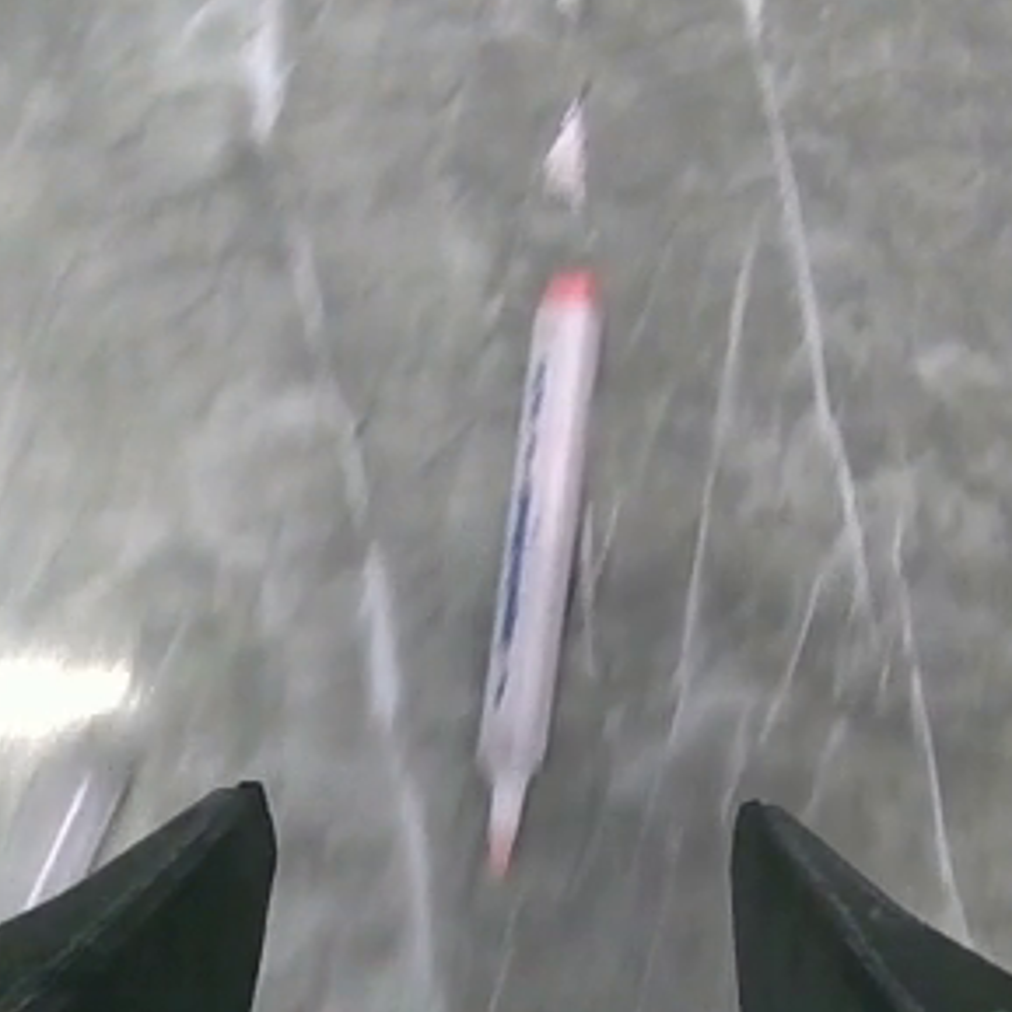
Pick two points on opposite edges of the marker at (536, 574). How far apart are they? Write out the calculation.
Actual size ≈ 11.5 cm
Edges: (499, 874), (574, 273)
Size in the image = √((574 − 499)² + (874 − 273)²) = 606 px
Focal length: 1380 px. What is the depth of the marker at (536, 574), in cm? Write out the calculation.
Distance = focal length × actual size ÷ size in the image = 1380 × 11.5 ÷ 606 = 26.2 cm
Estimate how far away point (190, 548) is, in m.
0.25
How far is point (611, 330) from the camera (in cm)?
26.9
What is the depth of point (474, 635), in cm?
26.1
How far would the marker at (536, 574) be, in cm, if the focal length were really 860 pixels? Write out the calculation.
Distance = focal length × actual size ÷ size in the image = 860 × 11.5 ÷ 606 = 16.3 cm
